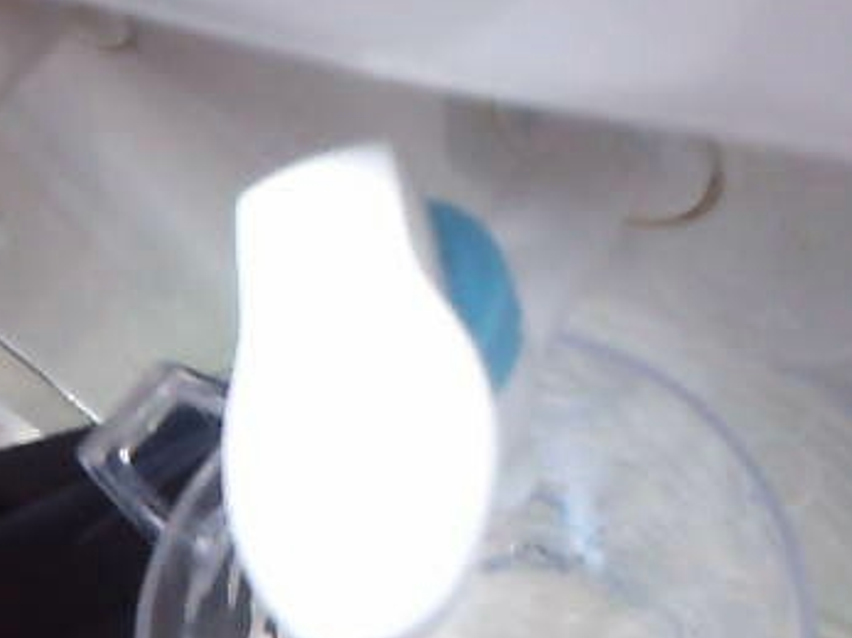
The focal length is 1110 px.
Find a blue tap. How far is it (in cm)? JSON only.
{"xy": [487, 285], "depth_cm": 11.1}
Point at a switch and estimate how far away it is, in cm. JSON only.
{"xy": [357, 403], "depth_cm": 7.9}
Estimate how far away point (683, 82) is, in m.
0.063
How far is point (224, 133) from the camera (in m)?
0.217
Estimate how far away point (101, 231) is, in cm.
26.9
